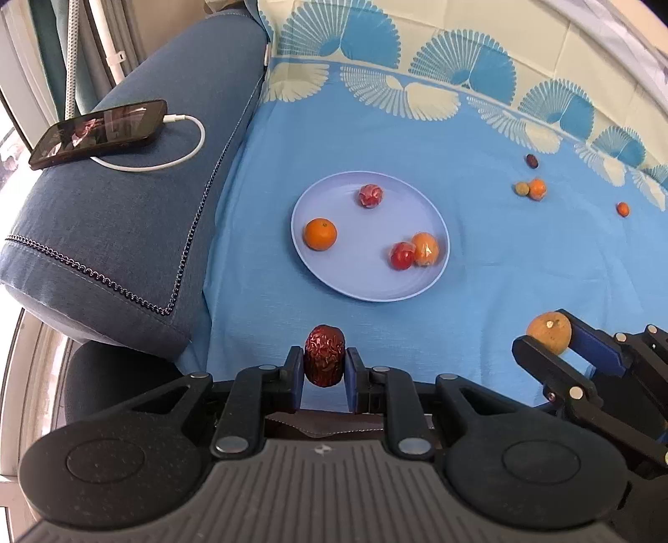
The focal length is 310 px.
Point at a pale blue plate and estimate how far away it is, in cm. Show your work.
Location: (334, 276)
Edge pixels: (290, 226), (448, 246)
Apparent size = sqrt((448 - 290)**2 + (246 - 226)**2) = 159 px
Actual size ~ 20.2 cm
Depth = focal length * actual size / apparent size = 310 * 20.2 / 159 = 39.4 cm
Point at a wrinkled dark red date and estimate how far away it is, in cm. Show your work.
Location: (325, 355)
Edge pixels: (322, 387), (326, 325)
Apparent size = sqrt((326 - 322)**2 + (387 - 325)**2) = 62 px
Actual size ~ 2.9 cm
Depth = focal length * actual size / apparent size = 310 * 2.9 / 62 = 14.5 cm
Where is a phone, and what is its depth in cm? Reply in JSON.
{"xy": [100, 132], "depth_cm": 23.1}
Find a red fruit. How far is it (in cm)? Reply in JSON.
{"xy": [370, 196], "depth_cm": 40.2}
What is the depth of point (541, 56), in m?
0.468
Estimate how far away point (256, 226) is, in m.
0.388
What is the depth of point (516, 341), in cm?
14.3
